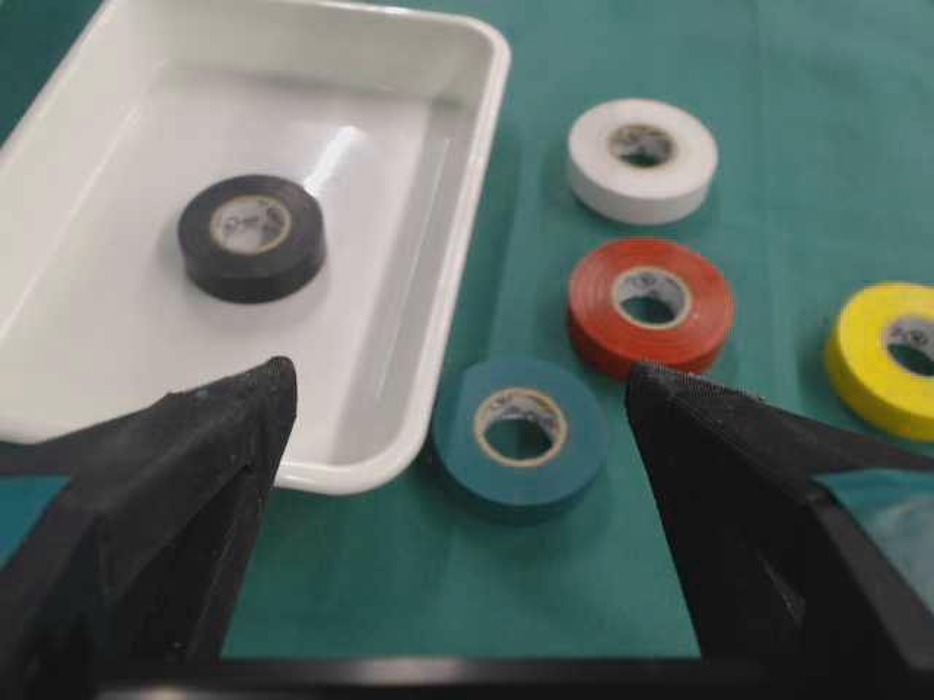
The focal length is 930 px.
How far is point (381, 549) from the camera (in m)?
0.357
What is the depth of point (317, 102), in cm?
51.6
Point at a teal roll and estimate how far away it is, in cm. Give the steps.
Position in the image: (514, 489)
Endpoints: (434, 440), (606, 440)
Size in the image = 606 − 434 = 172 px
True size ≈ 6.8 cm
Depth = focal length × true size ÷ size in the image = 930 × 6.8 ÷ 172 = 36.8 cm
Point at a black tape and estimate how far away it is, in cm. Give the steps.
Position in the image: (251, 234)
Endpoints: (184, 256), (323, 221)
Size in the image = √((323 − 184)² + (256 − 221)²) = 143 px
True size ≈ 6.4 cm
Depth = focal length × true size ÷ size in the image = 930 × 6.4 ÷ 143 = 41.6 cm
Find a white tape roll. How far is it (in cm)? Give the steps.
Position in the image: (644, 159)
Endpoints: (569, 161), (715, 161)
Size in the image = 715 − 569 = 146 px
True size ≈ 7.3 cm
Depth = focal length × true size ÷ size in the image = 930 × 7.3 ÷ 146 = 46.5 cm
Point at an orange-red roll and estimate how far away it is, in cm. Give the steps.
Position in the image: (663, 270)
Endpoints: (568, 314), (731, 298)
Size in the image = √((731 − 568)² + (314 − 298)²) = 164 px
True size ≈ 7.4 cm
Depth = focal length × true size ÷ size in the image = 930 × 7.4 ÷ 164 = 42.0 cm
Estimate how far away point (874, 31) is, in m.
0.573
